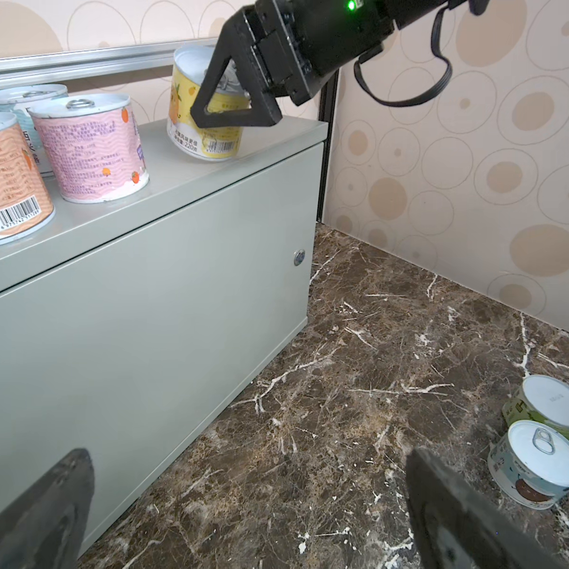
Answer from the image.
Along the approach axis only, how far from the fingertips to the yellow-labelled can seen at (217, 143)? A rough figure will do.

Roughly 11in ahead of the tips.

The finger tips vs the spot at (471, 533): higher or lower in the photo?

The finger tips are higher in the photo.

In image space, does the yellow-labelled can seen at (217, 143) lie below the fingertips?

No.

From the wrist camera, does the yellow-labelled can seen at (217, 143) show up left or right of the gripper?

The answer is left.

